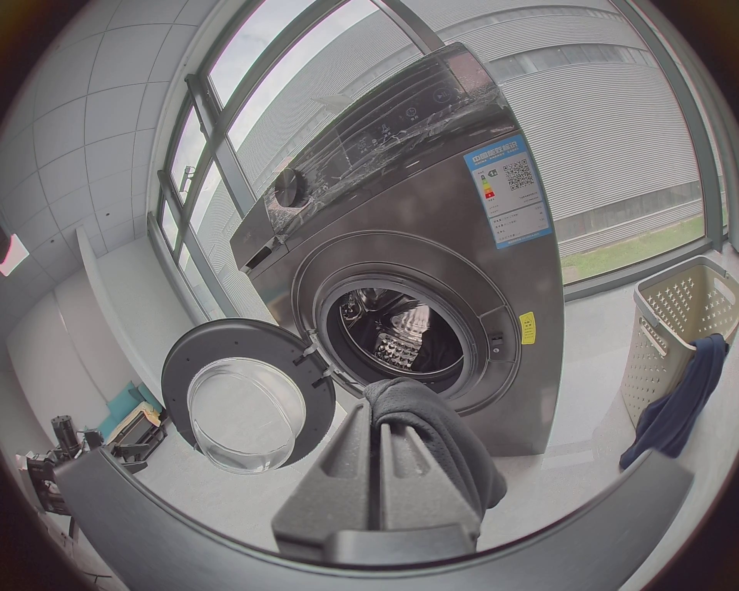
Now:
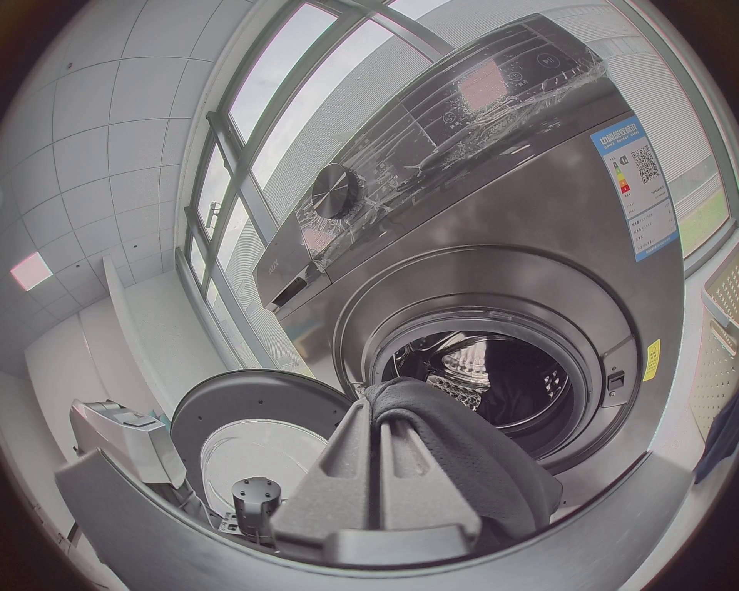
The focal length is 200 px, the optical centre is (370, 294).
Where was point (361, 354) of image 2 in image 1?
[312, 305]
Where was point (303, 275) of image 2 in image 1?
[269, 245]
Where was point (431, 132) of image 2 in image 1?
[349, 154]
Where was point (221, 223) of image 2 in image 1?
[195, 187]
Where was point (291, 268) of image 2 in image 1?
[260, 239]
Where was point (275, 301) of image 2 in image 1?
[248, 265]
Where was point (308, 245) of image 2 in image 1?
[272, 223]
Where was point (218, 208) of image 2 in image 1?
[192, 172]
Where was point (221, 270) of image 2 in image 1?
[193, 234]
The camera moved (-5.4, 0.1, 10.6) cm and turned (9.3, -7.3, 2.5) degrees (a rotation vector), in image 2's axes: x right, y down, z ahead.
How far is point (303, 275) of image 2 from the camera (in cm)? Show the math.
Same point in image 1: (269, 245)
Lens distortion: too large to triangulate
Depth by eye ~ 28.1 cm
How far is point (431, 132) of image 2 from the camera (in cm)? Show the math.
Same point in image 1: (349, 154)
Lens distortion: too large to triangulate
Depth by eye ~ 13.5 cm
